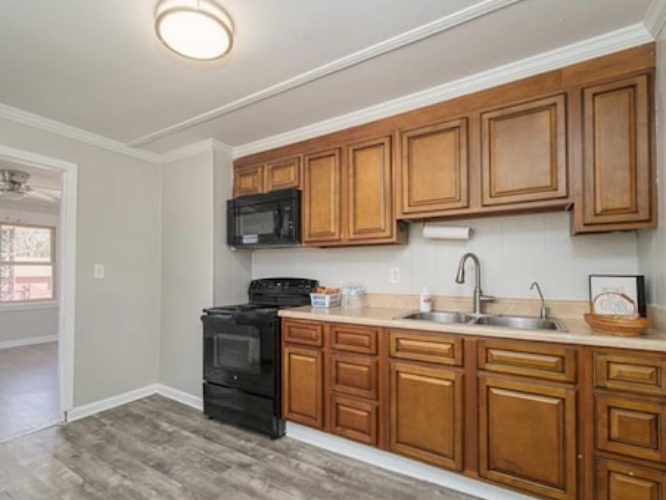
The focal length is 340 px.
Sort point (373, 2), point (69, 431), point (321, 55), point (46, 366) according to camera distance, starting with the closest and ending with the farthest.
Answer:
1. point (373, 2)
2. point (321, 55)
3. point (69, 431)
4. point (46, 366)

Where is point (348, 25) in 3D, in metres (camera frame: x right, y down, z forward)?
(0.05, -1.08, 1.73)

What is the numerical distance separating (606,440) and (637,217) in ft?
3.42

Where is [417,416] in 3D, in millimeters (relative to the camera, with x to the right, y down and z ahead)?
(468, 977, 2010)

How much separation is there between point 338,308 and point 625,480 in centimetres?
171

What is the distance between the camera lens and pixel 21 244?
520 cm

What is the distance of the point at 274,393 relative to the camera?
242 cm

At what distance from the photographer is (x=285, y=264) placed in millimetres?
3229

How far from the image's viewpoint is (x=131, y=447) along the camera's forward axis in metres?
2.15

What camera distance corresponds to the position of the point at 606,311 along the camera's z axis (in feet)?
6.36

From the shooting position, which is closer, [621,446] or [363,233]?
[621,446]

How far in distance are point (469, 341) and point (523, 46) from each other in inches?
62.6

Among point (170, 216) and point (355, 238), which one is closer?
point (355, 238)

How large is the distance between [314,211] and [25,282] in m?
5.77

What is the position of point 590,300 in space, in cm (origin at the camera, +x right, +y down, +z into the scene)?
(143, 30, 213)

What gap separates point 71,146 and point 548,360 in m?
3.67

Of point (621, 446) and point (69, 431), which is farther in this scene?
point (69, 431)

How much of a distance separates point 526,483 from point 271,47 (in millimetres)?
2568

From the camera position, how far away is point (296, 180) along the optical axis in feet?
9.37

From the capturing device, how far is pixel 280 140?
3030mm

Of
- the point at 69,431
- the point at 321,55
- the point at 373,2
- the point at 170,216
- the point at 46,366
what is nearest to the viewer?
the point at 373,2

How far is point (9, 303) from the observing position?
4.91m

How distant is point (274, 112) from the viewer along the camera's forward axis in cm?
258
